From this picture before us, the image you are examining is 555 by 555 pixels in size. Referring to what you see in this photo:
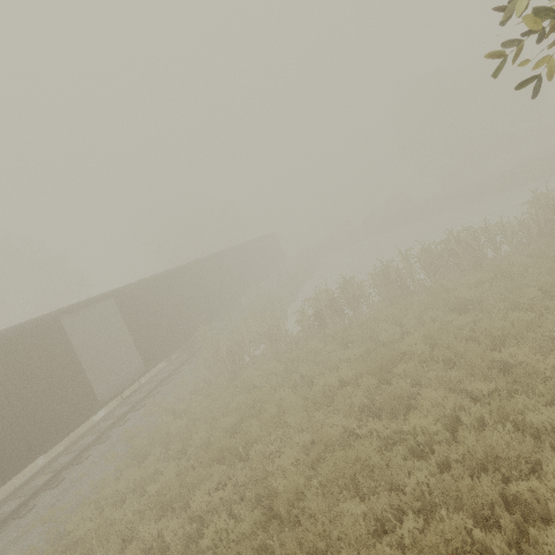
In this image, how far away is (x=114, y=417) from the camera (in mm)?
15361

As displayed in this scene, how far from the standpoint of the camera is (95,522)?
28.3 feet

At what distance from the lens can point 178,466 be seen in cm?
1032

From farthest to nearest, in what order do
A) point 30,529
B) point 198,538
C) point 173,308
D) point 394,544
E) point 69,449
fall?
point 173,308
point 69,449
point 30,529
point 198,538
point 394,544

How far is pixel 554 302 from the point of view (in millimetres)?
9174

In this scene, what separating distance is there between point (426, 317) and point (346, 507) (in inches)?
265

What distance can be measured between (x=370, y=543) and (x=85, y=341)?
51.7ft

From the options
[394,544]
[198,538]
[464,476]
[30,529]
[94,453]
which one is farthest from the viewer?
[94,453]

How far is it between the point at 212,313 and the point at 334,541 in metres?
17.3

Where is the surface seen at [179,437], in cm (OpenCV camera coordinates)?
(-291, 467, 1100)

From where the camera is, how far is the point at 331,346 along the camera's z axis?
1309cm

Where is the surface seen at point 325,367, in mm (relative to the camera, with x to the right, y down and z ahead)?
(1504, 2820, 11903)

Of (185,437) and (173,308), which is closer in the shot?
(185,437)

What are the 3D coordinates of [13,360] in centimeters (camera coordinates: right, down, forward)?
(-786, 244, 1068)

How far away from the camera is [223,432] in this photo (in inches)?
416

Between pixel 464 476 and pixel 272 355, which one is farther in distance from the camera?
pixel 272 355

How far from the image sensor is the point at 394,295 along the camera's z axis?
15368 millimetres

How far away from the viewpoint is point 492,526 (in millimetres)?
5184

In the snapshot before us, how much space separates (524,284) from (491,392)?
5.65m

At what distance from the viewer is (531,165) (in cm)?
2934

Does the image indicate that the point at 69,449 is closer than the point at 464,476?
No
